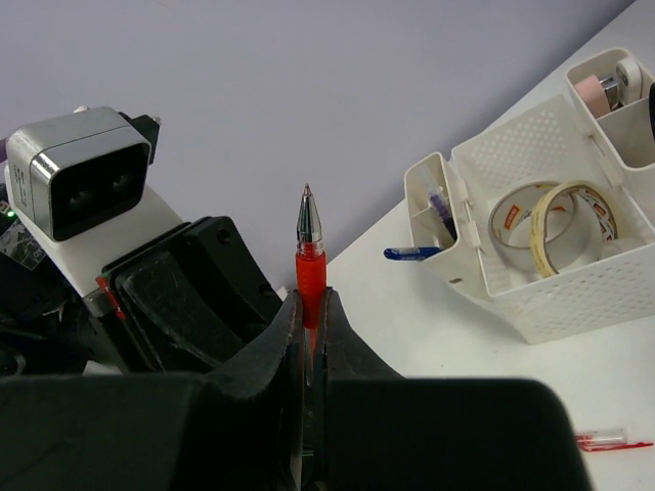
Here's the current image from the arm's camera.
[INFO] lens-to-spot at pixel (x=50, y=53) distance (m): 0.421
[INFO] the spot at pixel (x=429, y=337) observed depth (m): 0.455
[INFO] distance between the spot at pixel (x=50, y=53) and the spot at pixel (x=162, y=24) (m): 0.119
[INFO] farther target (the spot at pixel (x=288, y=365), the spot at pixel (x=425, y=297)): spot at pixel (x=425, y=297)
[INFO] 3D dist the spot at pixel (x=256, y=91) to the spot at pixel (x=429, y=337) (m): 0.360
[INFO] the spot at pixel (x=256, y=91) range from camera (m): 0.498
